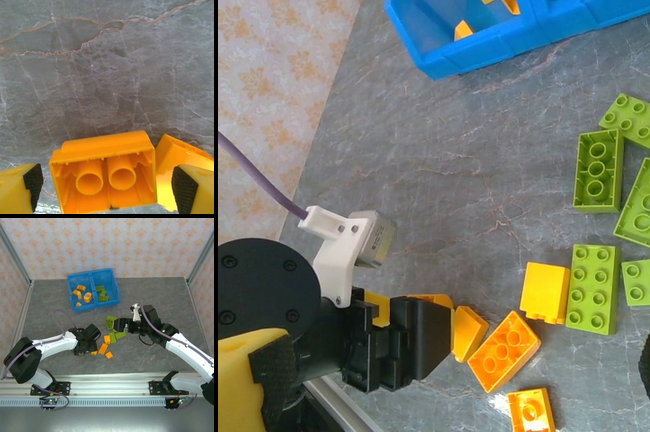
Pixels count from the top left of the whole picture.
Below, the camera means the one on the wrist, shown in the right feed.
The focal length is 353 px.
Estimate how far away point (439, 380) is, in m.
0.34
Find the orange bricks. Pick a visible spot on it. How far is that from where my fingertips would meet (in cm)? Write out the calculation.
Where the fingertips would meet: at (467, 345), depth: about 9.3 cm
Orange bricks: at (511, 352), depth: about 28.5 cm
Ahead = object depth - fingertip depth = 28.5 - 9.3 = 19.2 cm
Right of the fingertips: about 3.7 cm
Down from the fingertips: about 7.8 cm
Distance = sqrt(ahead^2 + right^2 + down^2) = sqrt(19.2^2 + 3.7^2 + 7.8^2) = 21.1 cm
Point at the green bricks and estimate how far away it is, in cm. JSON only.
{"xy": [597, 170], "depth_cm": 28.7}
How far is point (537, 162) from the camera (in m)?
0.34
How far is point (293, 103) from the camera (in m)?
0.68
